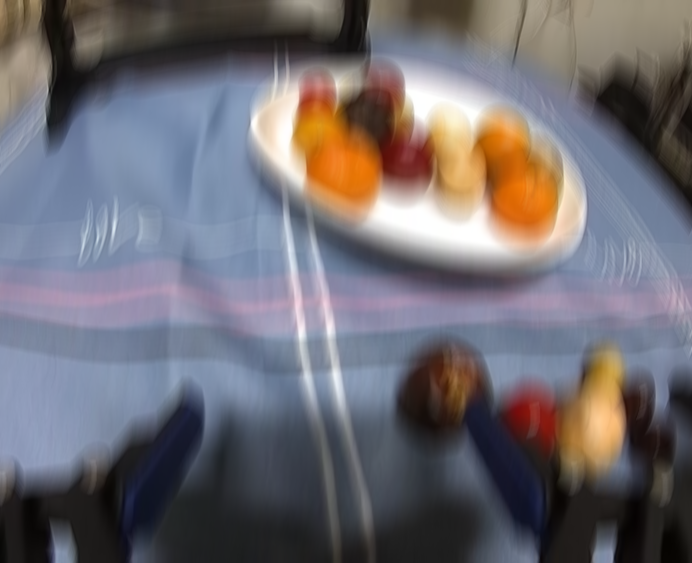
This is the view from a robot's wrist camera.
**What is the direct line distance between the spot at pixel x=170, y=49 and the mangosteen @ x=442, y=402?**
The actual distance between the spot at pixel x=170, y=49 and the mangosteen @ x=442, y=402 is close to 416 mm.

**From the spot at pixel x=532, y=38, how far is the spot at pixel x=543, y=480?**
Measured in 3D, the distance from the spot at pixel x=532, y=38 to the spot at pixel x=543, y=480 is 1313 mm.

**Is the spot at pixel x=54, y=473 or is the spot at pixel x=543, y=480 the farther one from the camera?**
Between the spot at pixel x=543, y=480 and the spot at pixel x=54, y=473, the one that lies farther from the camera is the spot at pixel x=54, y=473.

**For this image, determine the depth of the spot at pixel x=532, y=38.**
The picture puts the spot at pixel x=532, y=38 at a depth of 880 mm.

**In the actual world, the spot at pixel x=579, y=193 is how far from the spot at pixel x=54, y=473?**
The spot at pixel x=579, y=193 and the spot at pixel x=54, y=473 are 362 mm apart.

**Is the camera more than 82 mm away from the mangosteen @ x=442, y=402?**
Yep.

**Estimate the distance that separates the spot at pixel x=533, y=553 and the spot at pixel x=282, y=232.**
The real-world distance between the spot at pixel x=533, y=553 and the spot at pixel x=282, y=232 is approximately 211 mm.

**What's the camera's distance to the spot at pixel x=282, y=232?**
The range from the camera to the spot at pixel x=282, y=232 is 199 mm.

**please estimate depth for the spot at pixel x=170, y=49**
The estimated depth of the spot at pixel x=170, y=49 from the camera is 302 mm.

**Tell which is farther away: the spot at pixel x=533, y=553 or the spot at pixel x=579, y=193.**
Between the spot at pixel x=533, y=553 and the spot at pixel x=579, y=193, the one lying at greater depth is the spot at pixel x=579, y=193.

